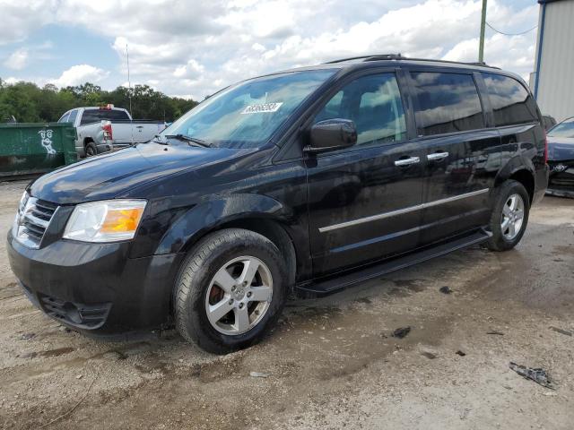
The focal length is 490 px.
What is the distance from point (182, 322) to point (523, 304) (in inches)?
105

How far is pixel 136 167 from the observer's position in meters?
2.96

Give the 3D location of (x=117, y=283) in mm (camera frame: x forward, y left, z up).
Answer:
(2605, 909, -367)

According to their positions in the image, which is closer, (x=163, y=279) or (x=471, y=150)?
(x=163, y=279)

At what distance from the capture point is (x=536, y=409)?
8.01 ft

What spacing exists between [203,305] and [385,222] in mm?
1574

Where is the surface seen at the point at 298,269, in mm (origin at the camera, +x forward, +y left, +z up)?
(3295, -76, -367)

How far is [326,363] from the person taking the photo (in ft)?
9.55

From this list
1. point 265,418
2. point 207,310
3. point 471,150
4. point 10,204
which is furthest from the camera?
point 10,204

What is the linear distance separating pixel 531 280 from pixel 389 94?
2.13 metres

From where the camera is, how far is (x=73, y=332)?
10.9 ft

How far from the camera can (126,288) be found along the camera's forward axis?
263cm

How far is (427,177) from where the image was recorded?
3.93 meters

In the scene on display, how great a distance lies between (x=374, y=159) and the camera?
3553 mm

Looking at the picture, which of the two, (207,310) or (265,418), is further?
(207,310)

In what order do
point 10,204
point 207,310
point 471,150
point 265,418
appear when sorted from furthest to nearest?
1. point 10,204
2. point 471,150
3. point 207,310
4. point 265,418

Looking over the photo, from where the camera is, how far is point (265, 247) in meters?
2.99

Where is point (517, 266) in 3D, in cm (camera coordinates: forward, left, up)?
(477, -225, -50)

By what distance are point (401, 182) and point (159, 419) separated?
237 cm

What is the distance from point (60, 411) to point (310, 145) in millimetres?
2098

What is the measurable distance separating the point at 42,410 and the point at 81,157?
13507 millimetres

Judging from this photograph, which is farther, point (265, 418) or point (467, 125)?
point (467, 125)

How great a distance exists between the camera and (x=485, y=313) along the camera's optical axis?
3.64 m
